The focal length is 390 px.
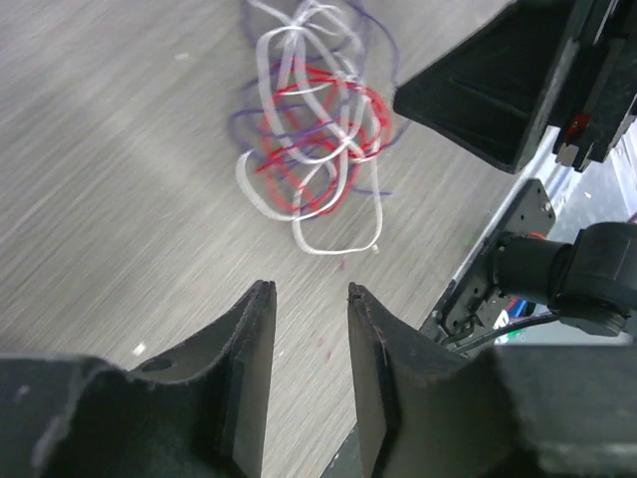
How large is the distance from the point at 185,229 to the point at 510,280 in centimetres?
30.4

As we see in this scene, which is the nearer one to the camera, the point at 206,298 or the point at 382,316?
the point at 382,316

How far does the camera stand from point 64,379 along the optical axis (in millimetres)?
32

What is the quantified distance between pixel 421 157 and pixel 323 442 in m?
0.251

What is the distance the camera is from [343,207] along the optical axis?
299mm

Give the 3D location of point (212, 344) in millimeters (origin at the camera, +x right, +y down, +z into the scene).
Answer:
(-23, 22, 85)

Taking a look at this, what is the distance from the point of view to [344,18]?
0.278 m

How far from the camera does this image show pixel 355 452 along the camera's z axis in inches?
13.27

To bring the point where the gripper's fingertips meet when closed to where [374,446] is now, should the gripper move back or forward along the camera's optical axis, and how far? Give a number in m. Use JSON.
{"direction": "back", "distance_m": 0.074}

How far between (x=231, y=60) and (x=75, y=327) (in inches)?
7.02

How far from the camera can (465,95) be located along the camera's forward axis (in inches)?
6.98

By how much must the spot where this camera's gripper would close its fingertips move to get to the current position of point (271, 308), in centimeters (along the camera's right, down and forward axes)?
(-1.2, 0.3, -2.6)

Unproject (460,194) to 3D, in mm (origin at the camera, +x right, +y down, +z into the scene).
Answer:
(134, -44, 370)

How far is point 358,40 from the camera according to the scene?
287 millimetres

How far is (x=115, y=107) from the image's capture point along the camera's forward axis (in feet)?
0.682

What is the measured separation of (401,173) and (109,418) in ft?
1.028

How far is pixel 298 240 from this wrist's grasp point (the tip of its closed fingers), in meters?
0.132

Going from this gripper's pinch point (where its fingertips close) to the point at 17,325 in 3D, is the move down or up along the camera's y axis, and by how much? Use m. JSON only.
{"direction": "down", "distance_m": 0.024}

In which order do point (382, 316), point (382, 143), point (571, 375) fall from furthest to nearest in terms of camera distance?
point (382, 143), point (382, 316), point (571, 375)

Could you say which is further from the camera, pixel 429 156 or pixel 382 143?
pixel 429 156

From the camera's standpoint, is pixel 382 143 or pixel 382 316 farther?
pixel 382 143

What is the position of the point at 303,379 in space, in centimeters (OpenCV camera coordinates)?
(-1.3, 10.6, 29.7)

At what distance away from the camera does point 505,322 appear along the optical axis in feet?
1.394

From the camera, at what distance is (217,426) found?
58 millimetres

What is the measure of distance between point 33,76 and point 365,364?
0.688 feet

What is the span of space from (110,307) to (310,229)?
136 mm

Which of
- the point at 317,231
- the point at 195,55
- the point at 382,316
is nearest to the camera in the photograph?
the point at 382,316
